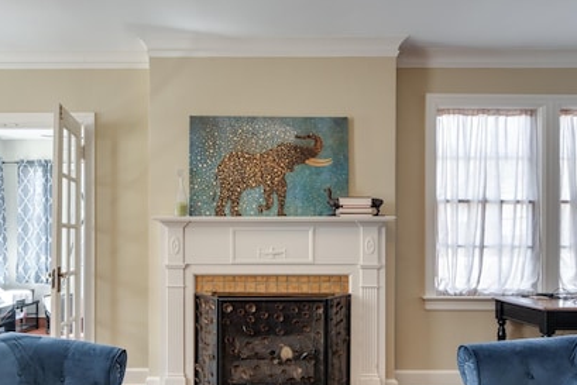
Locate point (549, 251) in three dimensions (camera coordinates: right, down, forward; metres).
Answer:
(2.07, 0.49, 3.79)

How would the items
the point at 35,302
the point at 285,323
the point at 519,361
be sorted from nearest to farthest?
the point at 519,361
the point at 285,323
the point at 35,302

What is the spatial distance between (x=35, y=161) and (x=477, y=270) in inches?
216

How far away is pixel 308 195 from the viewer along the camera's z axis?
3411 millimetres

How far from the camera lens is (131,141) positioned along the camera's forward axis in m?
3.54

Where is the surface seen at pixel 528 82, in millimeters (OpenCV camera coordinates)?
(1905, -867, 3904)

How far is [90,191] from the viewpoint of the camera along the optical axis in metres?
3.45

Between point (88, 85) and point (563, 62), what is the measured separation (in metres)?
3.83

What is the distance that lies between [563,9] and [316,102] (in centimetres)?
166

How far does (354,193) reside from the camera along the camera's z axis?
11.4ft

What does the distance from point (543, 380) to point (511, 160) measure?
216cm

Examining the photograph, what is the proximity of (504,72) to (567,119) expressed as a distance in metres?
0.64

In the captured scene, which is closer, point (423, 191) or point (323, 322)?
point (323, 322)

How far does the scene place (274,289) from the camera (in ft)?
10.7

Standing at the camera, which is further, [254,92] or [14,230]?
[14,230]

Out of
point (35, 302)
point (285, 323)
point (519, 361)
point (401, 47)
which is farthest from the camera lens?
point (35, 302)

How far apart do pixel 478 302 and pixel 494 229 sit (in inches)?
23.8

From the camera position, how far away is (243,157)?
3381 mm

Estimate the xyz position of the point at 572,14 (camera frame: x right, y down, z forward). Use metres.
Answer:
(1.85, -1.16, 3.28)

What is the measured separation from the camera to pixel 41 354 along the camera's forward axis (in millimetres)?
1904

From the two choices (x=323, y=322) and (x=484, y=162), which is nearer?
(x=323, y=322)

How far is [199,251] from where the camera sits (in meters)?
3.22

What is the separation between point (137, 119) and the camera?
356cm
